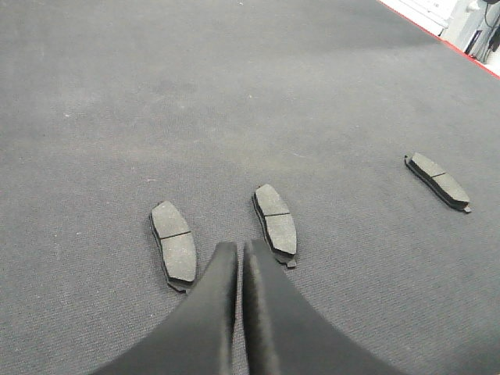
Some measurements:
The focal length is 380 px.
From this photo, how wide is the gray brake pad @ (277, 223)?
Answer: 3.6 cm.
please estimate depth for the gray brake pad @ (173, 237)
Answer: 38.9 cm.
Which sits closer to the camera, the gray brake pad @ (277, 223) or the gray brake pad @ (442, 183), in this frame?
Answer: The gray brake pad @ (277, 223).
